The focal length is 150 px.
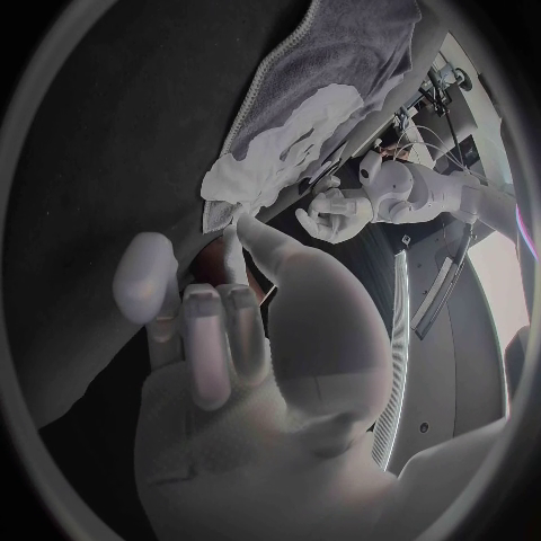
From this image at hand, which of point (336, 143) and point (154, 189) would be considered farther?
point (336, 143)

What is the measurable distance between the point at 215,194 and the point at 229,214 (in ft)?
0.174

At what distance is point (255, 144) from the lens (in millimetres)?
110

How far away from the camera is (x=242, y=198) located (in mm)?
172

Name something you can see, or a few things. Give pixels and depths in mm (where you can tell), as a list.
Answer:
- mat [338,51]
- mask [287,140]: 141 mm

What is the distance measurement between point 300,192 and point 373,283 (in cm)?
147.5

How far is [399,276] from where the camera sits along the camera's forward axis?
5.444 ft

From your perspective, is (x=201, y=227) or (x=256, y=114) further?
(x=201, y=227)

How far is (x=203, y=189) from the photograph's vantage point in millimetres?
111

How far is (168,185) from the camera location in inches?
3.23

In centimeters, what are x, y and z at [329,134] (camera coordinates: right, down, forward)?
(10.3, -17.6, 19.8)

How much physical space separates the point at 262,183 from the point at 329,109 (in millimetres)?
111

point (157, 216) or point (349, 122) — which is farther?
point (349, 122)

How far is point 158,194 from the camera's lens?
0.263 feet

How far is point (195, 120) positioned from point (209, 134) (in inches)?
0.59

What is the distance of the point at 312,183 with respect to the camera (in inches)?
18.82

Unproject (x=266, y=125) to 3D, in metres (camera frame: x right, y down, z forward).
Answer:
(0.000, -0.090, 0.099)

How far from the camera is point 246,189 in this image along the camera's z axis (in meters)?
0.161
